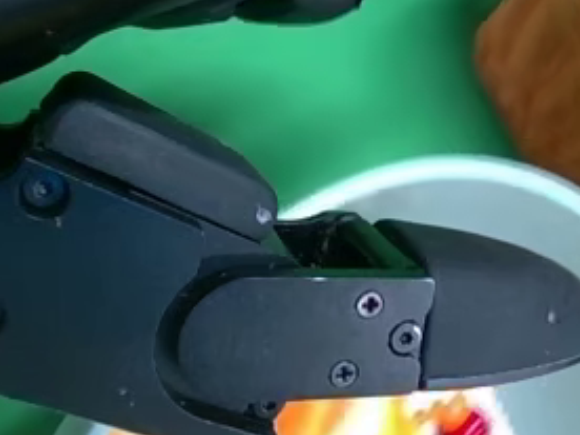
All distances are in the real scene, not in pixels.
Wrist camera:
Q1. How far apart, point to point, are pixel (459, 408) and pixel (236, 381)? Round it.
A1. around 5 in

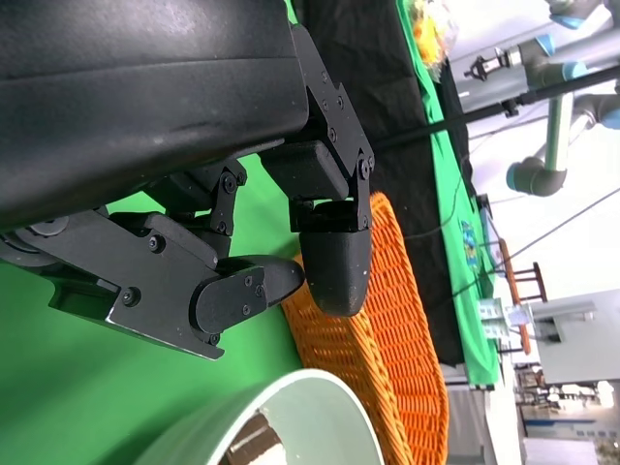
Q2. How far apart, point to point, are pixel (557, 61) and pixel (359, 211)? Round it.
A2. around 68 in

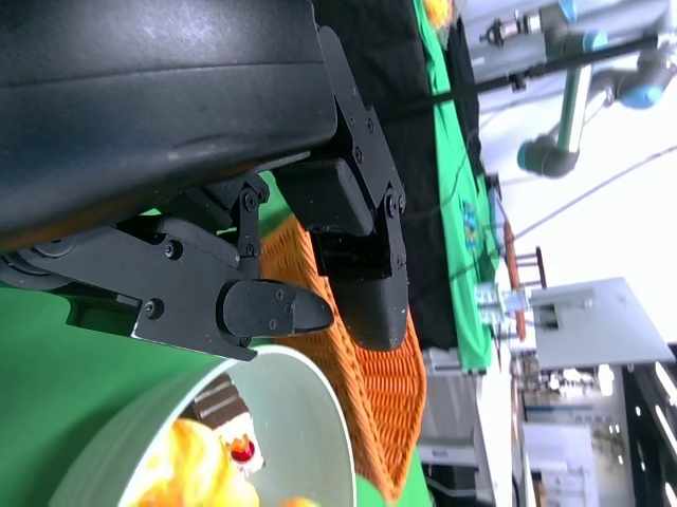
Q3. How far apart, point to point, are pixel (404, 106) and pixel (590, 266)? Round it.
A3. around 63 in

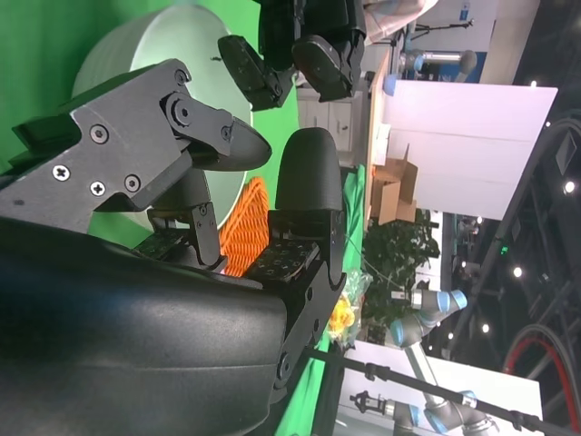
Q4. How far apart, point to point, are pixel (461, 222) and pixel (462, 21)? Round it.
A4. around 101 in

